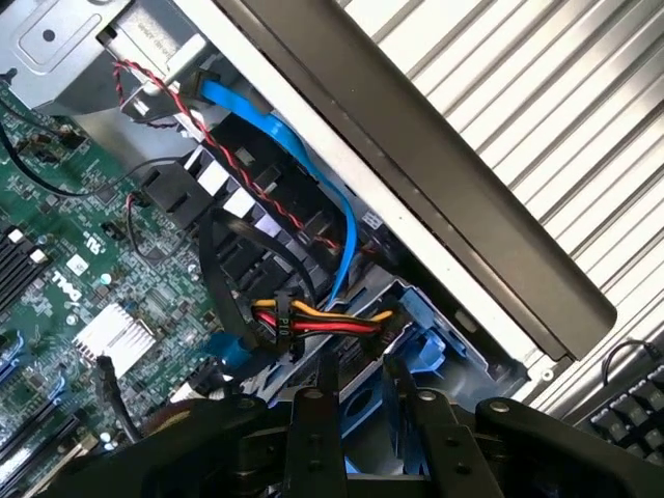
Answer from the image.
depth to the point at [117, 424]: 31.5 cm
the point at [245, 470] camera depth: 9.7 cm
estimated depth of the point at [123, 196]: 30.7 cm
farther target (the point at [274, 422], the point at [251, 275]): the point at [251, 275]
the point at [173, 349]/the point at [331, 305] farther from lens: the point at [173, 349]
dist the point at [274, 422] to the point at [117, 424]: 27.6 cm
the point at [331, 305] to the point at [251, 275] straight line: 5.6 cm
